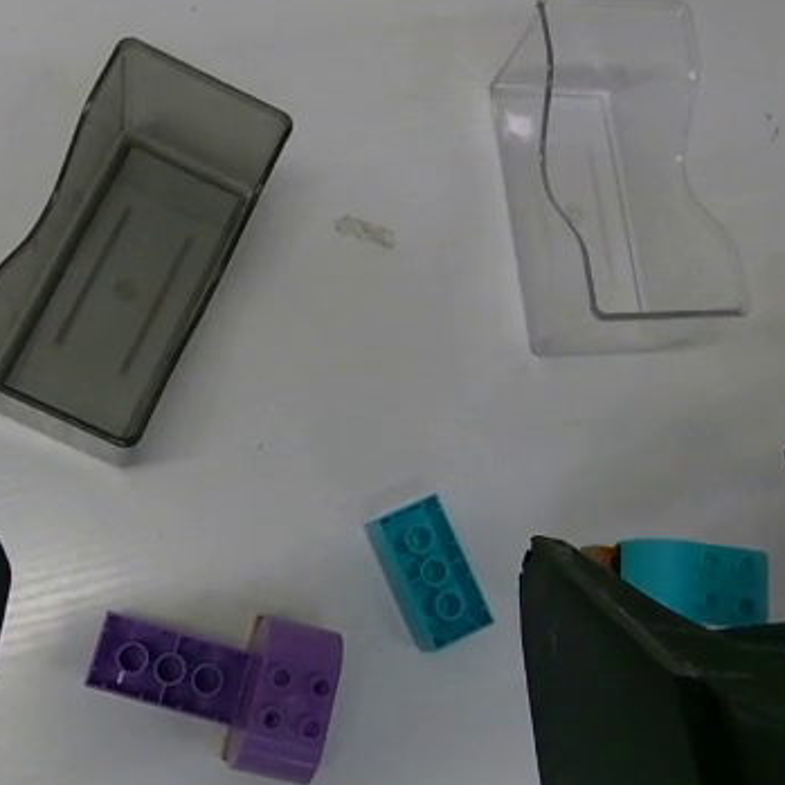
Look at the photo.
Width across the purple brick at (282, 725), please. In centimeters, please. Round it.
approx. 3 centimeters
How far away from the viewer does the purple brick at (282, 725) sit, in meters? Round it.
approx. 0.34 meters
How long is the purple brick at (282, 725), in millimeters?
approx. 59 millimeters
